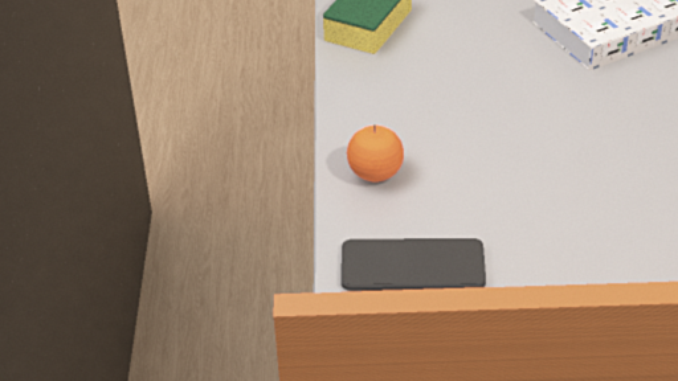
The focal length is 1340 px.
Q: What is the depth value of the book located at 619,15?
A: About 1.59 meters.
Q: The sponge located at 367,12 — depth?
A: About 1.60 meters.
Q: Need the farther of pixel 358,50 and pixel 491,236 from the camera.
A: Pixel 358,50.
